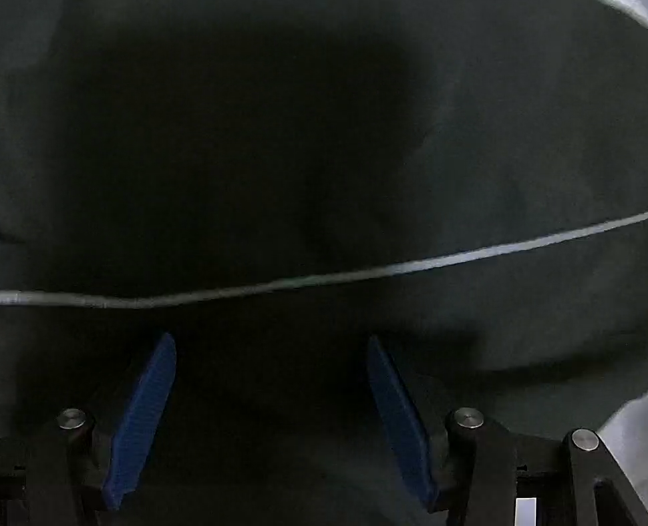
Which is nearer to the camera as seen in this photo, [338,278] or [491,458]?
[491,458]

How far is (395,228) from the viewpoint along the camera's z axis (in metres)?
0.121

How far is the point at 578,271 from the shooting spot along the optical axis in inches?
5.87

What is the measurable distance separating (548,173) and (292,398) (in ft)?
0.403

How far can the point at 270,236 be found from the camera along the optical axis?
10.9cm

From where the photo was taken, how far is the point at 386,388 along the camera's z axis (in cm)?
10.0

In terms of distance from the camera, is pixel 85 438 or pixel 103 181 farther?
pixel 103 181

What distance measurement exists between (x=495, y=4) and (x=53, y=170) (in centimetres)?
17.0

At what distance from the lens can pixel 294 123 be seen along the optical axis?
11.0cm

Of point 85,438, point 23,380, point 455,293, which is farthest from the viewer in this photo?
point 455,293

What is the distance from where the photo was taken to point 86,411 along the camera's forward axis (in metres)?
0.072

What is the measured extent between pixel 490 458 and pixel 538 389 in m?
0.089

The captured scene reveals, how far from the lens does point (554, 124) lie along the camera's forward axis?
0.145 meters

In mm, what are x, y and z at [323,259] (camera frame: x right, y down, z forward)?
(0, -1, 114)

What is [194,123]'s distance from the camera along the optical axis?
0.333 feet

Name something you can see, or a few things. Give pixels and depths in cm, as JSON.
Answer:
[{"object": "black jacket", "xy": [284, 122], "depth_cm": 10.9}]

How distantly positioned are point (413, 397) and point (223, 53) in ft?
0.332

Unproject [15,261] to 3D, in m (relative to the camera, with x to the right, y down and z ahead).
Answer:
(-0.080, 0.001, 0.088)
